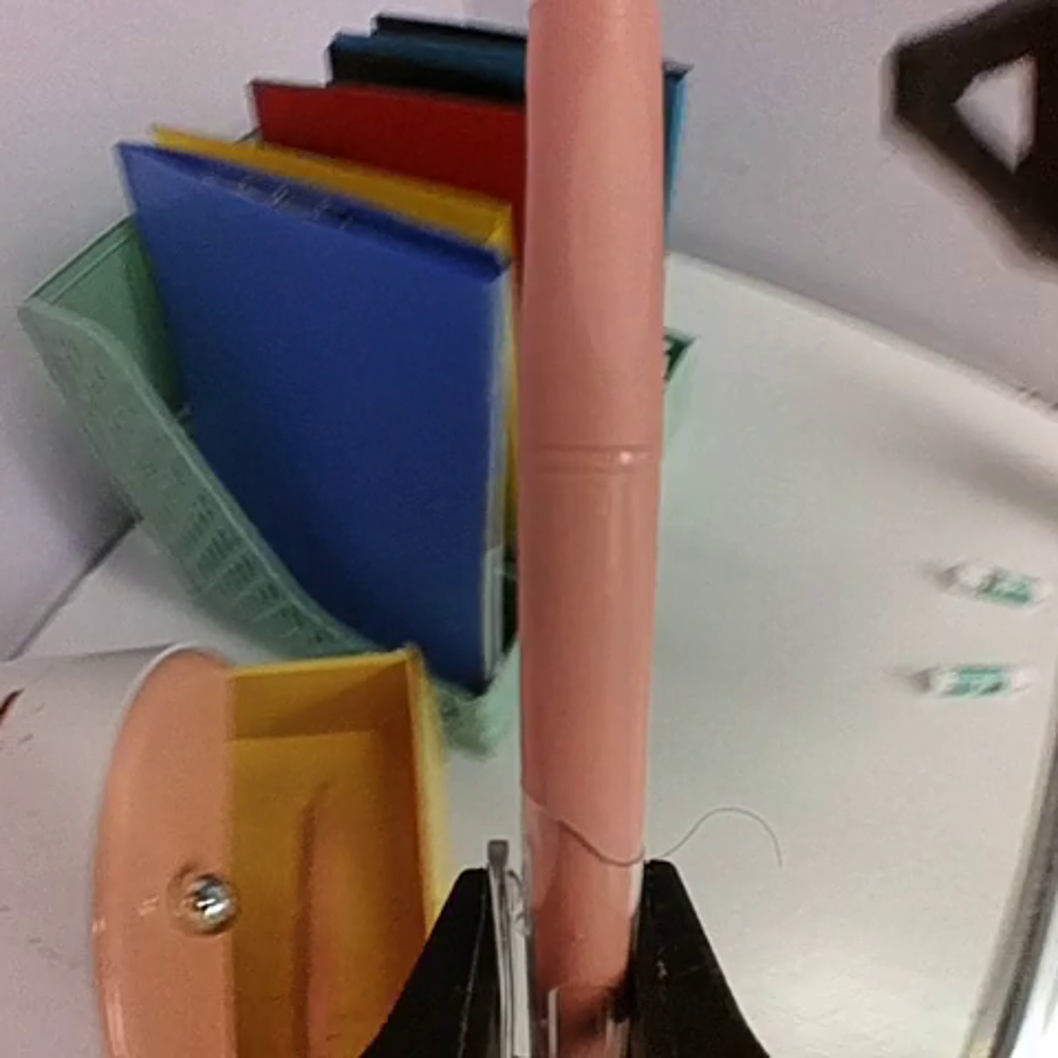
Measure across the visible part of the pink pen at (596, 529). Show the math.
True size ≈ 1.1 cm
Edges: (521, 529), (655, 529)
Size in the image = 655 - 521 = 134 px
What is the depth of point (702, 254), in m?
0.81
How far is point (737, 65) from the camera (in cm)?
62.2
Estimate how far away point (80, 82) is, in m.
0.36
